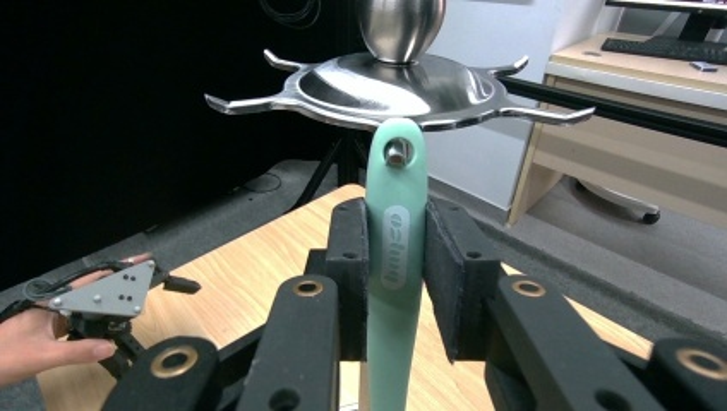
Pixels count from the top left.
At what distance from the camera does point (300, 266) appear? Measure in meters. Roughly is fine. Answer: Around 0.62 m.
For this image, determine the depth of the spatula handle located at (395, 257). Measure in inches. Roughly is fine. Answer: Around 4 in.
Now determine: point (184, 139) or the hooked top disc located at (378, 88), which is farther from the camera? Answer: Point (184, 139).
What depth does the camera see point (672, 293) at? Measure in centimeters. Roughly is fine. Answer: Around 136 cm.
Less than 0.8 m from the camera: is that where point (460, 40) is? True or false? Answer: False.
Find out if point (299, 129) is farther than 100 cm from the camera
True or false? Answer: True.
